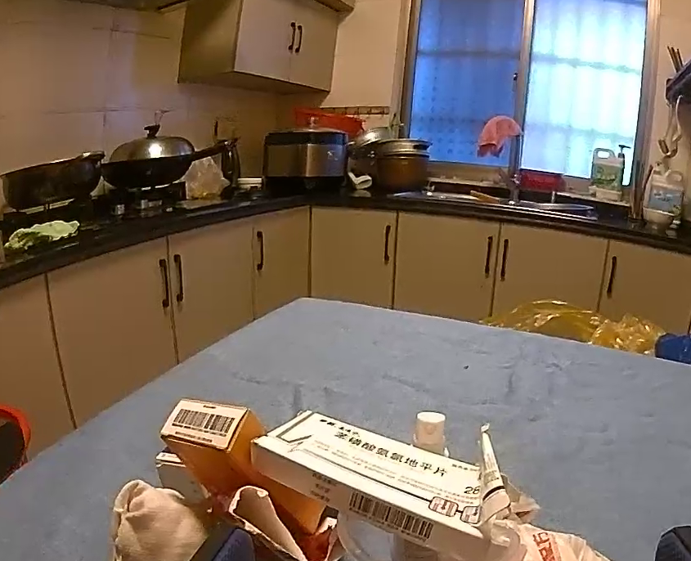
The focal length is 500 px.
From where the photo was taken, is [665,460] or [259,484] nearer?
[259,484]

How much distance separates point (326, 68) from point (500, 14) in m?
0.861

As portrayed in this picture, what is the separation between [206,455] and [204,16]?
196.6 cm

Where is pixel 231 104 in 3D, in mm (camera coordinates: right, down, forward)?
(-547, -815, 2168)

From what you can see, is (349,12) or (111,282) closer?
(111,282)

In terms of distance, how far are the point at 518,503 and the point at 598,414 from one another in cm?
21.6

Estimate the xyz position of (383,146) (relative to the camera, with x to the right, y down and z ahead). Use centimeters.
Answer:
(14.6, -58.2, 211.9)

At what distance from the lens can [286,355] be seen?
1.808 ft

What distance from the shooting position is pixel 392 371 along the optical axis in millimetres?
513

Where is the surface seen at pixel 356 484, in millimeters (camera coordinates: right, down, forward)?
(3, 83, 193)

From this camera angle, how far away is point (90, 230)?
1113 mm

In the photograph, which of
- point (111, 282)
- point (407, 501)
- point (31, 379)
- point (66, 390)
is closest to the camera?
point (407, 501)

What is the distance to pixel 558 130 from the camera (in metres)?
2.095

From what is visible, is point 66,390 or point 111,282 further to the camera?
point 111,282

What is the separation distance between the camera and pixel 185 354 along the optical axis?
1387 millimetres

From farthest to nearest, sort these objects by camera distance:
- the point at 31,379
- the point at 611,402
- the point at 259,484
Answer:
the point at 31,379, the point at 611,402, the point at 259,484

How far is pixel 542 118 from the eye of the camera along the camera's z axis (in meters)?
2.117

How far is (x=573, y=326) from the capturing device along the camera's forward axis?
1.018 metres

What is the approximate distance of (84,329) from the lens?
1.045 m

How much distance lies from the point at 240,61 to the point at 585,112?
1485 mm

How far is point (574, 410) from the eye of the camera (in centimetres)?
42.6

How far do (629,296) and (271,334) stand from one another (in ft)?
4.361

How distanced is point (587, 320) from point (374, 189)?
1364mm
